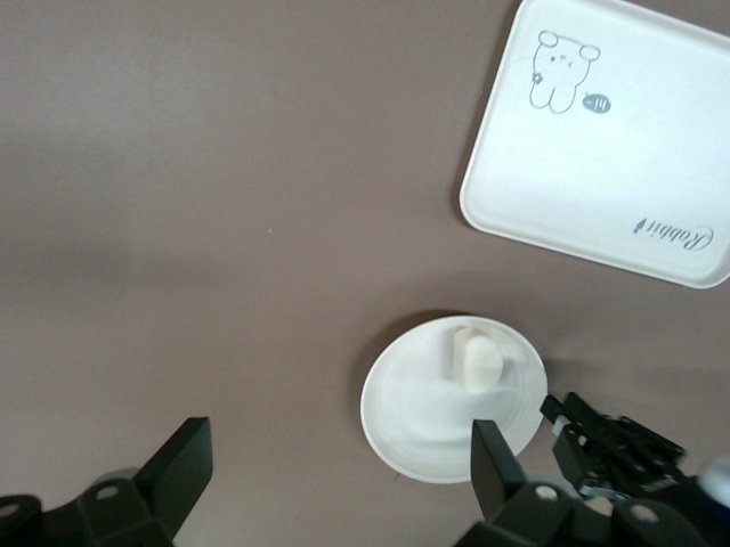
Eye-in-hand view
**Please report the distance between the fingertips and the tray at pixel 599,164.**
38.8 centimeters

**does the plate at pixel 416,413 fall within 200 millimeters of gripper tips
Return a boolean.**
False

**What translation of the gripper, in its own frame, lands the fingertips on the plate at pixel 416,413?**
Right by 6.3 centimeters, then down by 11.4 centimeters, then forward by 31.4 centimeters

